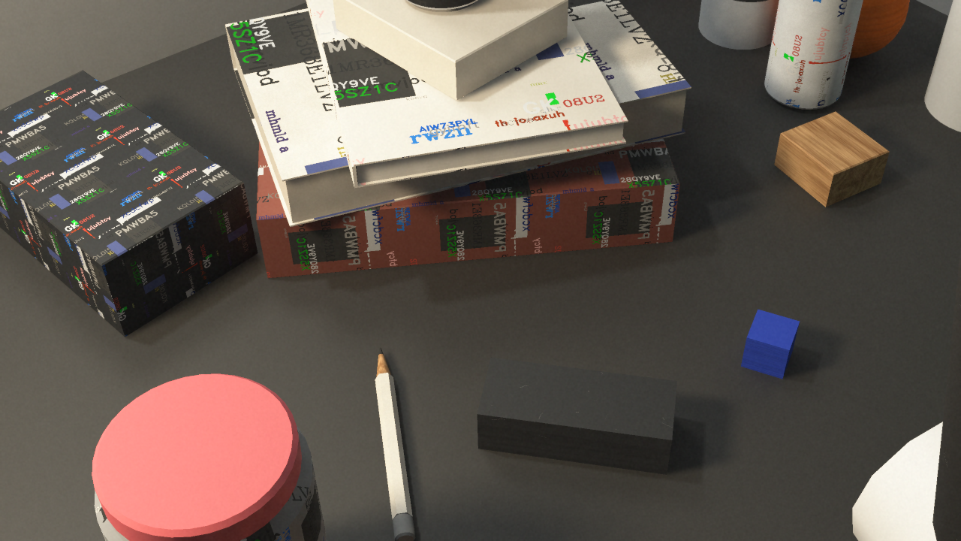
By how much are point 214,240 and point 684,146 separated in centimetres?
31.7

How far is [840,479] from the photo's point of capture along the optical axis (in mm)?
593

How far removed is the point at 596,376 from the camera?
60.8 cm

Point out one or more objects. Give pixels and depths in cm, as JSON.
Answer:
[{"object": "pencil", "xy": [393, 453], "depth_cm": 59.8}]

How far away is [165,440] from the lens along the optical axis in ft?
1.49

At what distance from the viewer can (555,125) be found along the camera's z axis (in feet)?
2.13

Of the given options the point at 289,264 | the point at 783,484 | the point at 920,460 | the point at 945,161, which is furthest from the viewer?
the point at 945,161

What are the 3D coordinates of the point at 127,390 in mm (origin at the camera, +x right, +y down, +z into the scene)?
(-193, 65, 644)

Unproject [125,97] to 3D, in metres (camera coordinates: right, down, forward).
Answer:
(-0.254, -0.124, 0.843)

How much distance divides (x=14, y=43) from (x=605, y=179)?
0.51 metres

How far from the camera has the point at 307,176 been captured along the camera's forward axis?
649 mm

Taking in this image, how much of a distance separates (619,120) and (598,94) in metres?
0.03

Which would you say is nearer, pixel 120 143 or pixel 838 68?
pixel 120 143

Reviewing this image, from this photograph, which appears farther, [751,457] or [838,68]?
[838,68]

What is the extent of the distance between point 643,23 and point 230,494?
58.2 centimetres

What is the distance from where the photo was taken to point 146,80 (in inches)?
33.77

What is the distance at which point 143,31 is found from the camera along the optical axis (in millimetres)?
991

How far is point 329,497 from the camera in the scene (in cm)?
59.0
